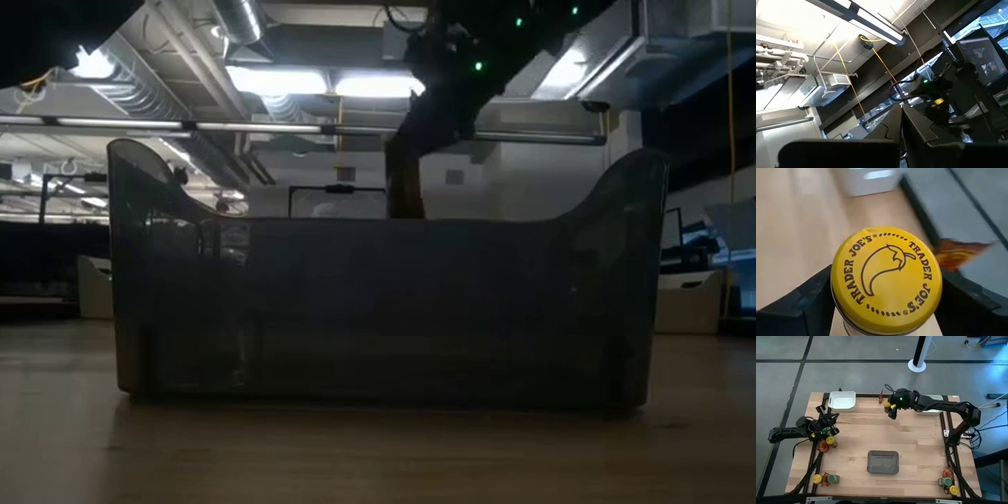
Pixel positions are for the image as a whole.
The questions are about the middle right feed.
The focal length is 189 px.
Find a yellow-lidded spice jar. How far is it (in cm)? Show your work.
Location: (887, 280)
Edge pixels: (862, 229), (908, 333)
Size in the image = √((908 - 862)² + (333 - 229)²) = 114 px
Physical size ≈ 4.7 cm
Depth = focal length · physical size / size in the image = 189 · 4.7 / 114 = 7.8 cm
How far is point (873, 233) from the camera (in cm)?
8.7
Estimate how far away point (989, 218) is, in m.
1.623
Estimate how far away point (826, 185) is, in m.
0.411
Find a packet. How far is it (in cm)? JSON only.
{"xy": [960, 254], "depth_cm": 26.1}
